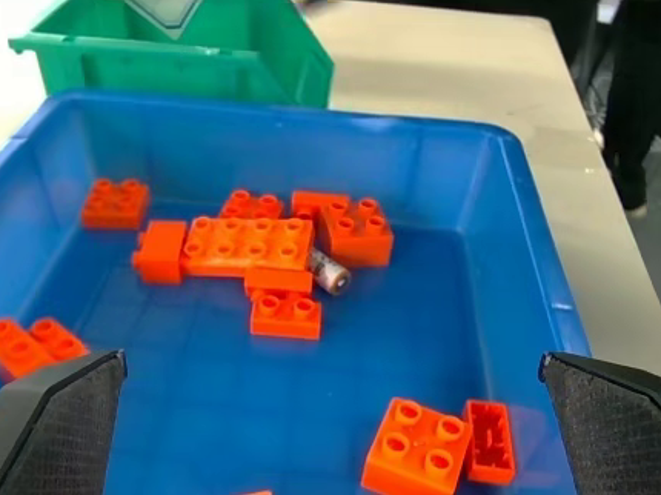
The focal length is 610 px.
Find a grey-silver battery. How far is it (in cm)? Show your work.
Pixel: (331, 275)
Edges: (309, 261), (347, 286)
Size in the image = √((347 - 309)² + (286 - 261)²) = 45 px
True size ≈ 2.1 cm
Distance from the camera = focal length × true size / size in the image = 610 × 2.1 / 45 = 28.5 cm
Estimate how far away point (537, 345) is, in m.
0.201
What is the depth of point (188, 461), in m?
0.211
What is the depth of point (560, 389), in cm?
9.7
